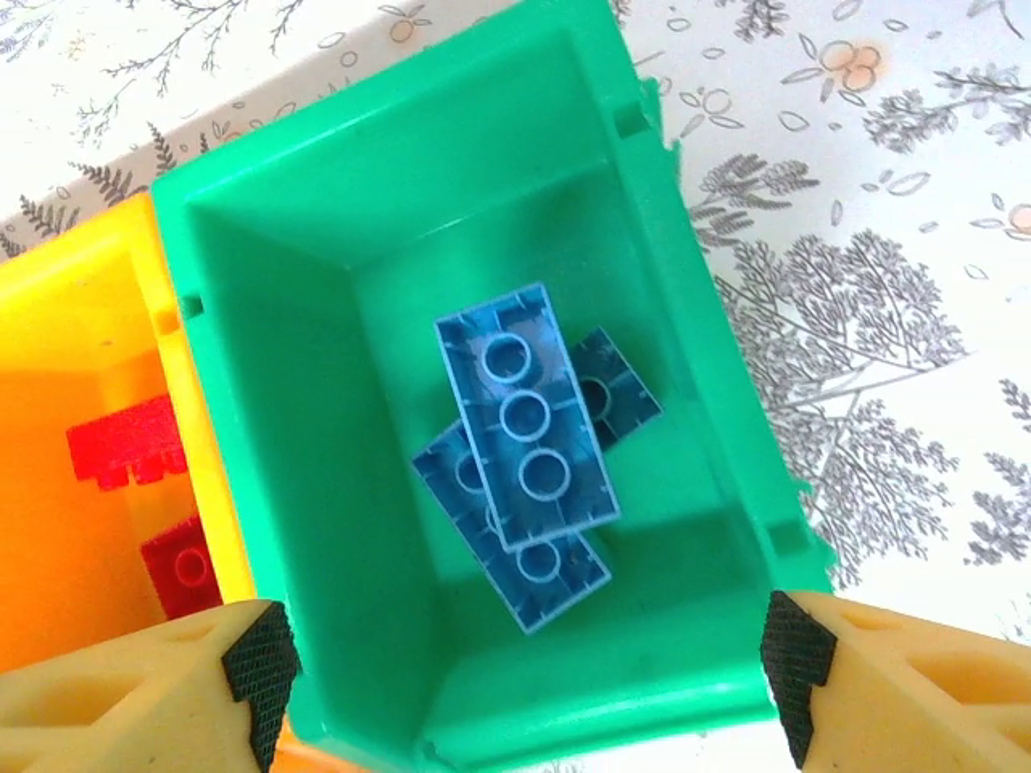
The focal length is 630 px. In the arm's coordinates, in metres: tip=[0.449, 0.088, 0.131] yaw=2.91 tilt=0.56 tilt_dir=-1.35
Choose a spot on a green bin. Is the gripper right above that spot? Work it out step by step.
Green bin: at (276, 419)
Where the gripper would land: (618, 516)
Gap right in the picture ≈ -0.077 m
Gap up in the picture ≈ 0.032 m
Picture right, in the arm's axes = (cos(yaw), sin(yaw)) = (cos(2.91), sin(2.91)) = (-0.973, 0.230)
Picture up, in the arm's axes = (-sin(yaw), cos(yaw)) = (-0.230, -0.973)
Move = gap right × picture right + gap up × picture up = -0.077 × (-0.973, 0.230) + 0.032 × (-0.230, -0.973) = (0.068, -0.049) m
Target = tip + move = (0.449, 0.088) + (0.068, -0.049) = (0.517, 0.039) m
Distance to move = √(0.068² + (-0.049)²) = 0.084 m
Lined up (within 0.02 m)? 0.084 ≥ 0.02, so no
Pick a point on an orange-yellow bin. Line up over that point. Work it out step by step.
Orange-yellow bin: at (81, 533)
Where the gripper would land: (618, 516)
Gap right in the picture ≈ -0.188 m
Gap up in the picture ≈ -0.006 m
Picture right, in the arm's axes = (cos(yaw), sin(yaw)) = (cos(2.91), sin(2.91)) = (-0.973, 0.230)
Picture up, in the arm's axes = (-sin(yaw), cos(yaw)) = (-0.230, -0.973)
Move = gap right × picture right + gap up × picture up = -0.188 × (-0.973, 0.230) + (-0.006) × (-0.230, -0.973) = (0.184, -0.037) m
Target = tip + move = (0.449, 0.088) + (0.184, -0.037) = (0.633, 0.051) m
Distance to move = √(0.184² + (-0.037)²) = 0.188 m
Lined up before the move (within 0.02 m)? 0.188 ≥ 0.02, so no
